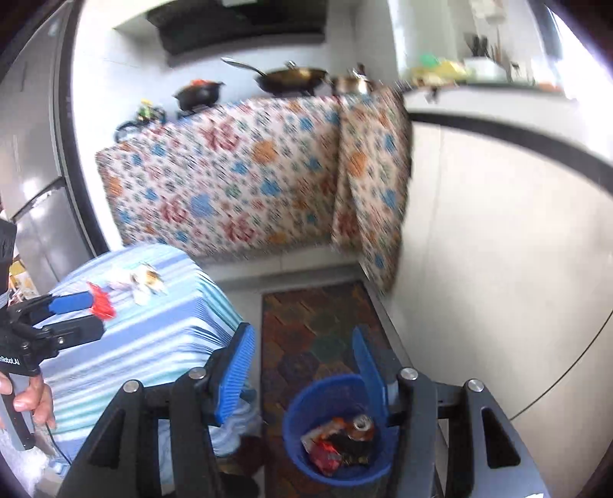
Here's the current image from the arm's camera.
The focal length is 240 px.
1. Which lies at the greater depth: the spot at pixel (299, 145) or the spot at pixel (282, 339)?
spot at pixel (282, 339)
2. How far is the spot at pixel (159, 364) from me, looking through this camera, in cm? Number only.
27.3
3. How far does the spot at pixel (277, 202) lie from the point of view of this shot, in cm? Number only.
81.7
